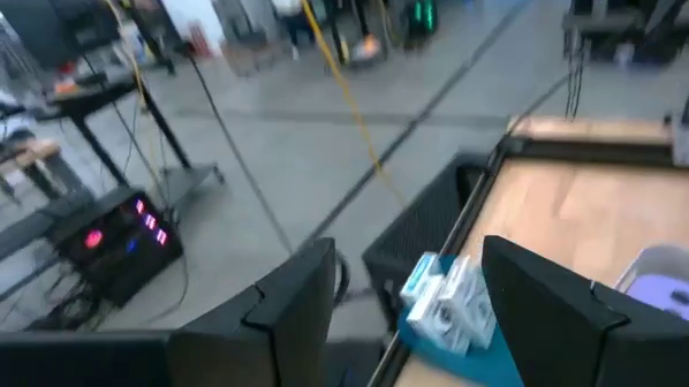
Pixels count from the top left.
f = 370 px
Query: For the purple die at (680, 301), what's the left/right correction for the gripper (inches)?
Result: right 11.5 in
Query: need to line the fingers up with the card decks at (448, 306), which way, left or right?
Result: right
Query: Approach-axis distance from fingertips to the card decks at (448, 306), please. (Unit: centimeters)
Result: 26.2 cm
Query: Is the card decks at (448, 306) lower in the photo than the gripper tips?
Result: yes
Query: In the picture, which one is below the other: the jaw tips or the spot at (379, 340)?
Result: the spot at (379, 340)
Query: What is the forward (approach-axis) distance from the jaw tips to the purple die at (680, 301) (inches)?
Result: 8.1 in
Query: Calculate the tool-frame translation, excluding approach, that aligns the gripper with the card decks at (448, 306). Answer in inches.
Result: right 3.1 in, down 8.9 in
